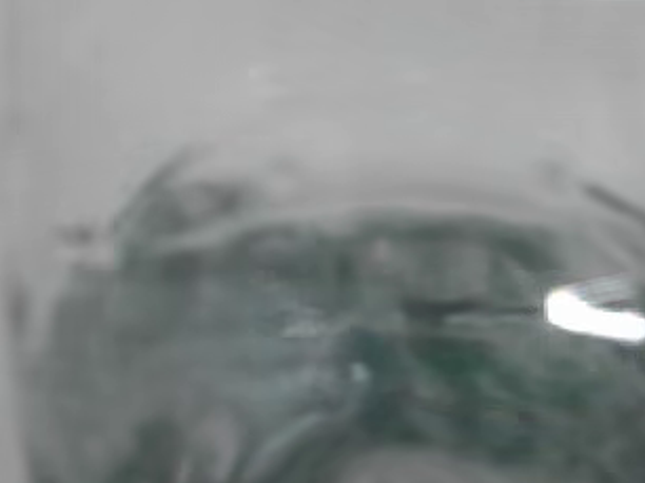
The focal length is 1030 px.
| the spot at <127, 161> distance from lens | 0.30 m |
| camera-nearest of the spot at <60, 47> and the spot at <95, 165> | The spot at <95, 165> |
| camera-to-spot at <62, 192> distance | 0.28 m |
| depth of the spot at <76, 89> | 0.33 m |
| the spot at <93, 226> camera depth | 0.27 m |
| the spot at <9, 389> depth (from camera) | 0.21 m |
| 3D dist the spot at <93, 226> to the spot at <127, 161> | 0.04 m |
